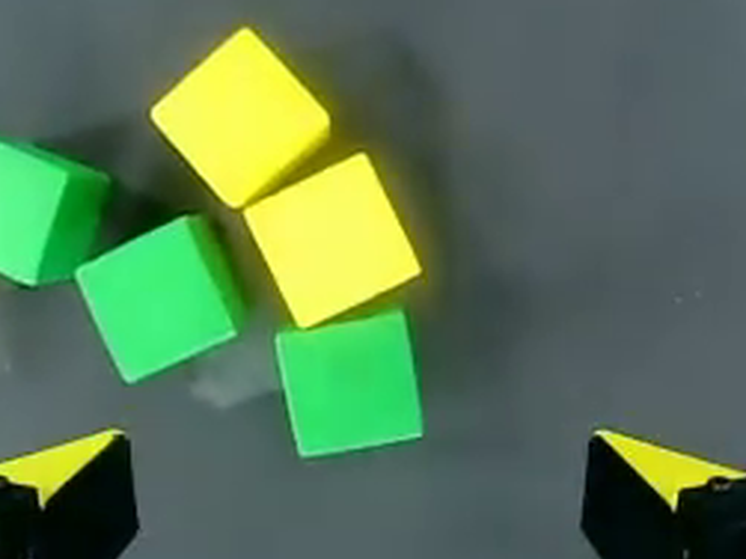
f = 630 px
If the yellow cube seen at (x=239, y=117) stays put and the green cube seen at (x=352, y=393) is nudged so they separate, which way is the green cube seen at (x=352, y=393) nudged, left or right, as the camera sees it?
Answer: right
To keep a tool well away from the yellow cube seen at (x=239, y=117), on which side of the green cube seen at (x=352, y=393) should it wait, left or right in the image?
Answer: right
